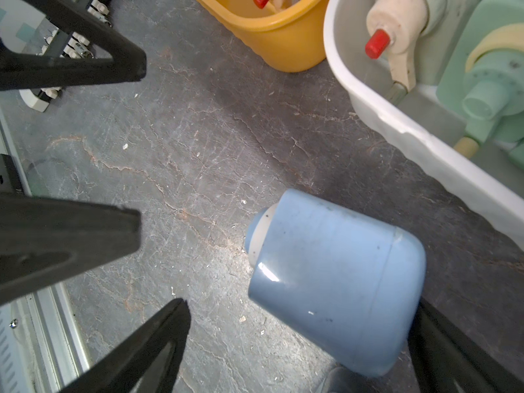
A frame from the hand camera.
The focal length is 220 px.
**Question:** In the camera's picture, would you move the gripper up or down to point at the white bin at pixel column 418, row 127?
**Answer:** Up.

**Question:** Estimate how much forward motion is left before the fingertips draw level with the white bin at pixel column 418, row 127. Give it in centimeters. A rough figure will do.
**Answer:** Approx. 4 cm.

**Question:** lateral delta fingertips to the white bin at pixel column 418, row 127
Give it in centimeters. A rough figure will do.
**Answer:** Right by 5 cm.

